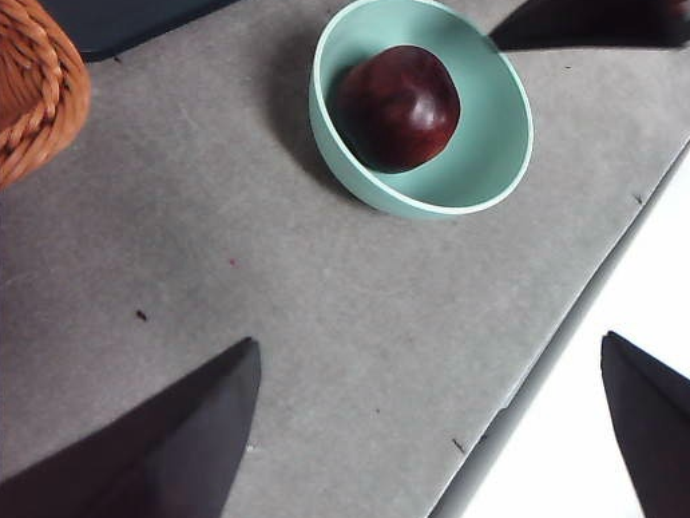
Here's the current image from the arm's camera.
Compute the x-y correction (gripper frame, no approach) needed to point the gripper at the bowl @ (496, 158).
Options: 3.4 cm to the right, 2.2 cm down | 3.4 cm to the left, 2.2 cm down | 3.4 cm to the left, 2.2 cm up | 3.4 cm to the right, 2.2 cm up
3.4 cm to the right, 2.2 cm down

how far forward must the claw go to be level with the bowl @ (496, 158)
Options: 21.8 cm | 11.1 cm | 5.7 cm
21.8 cm

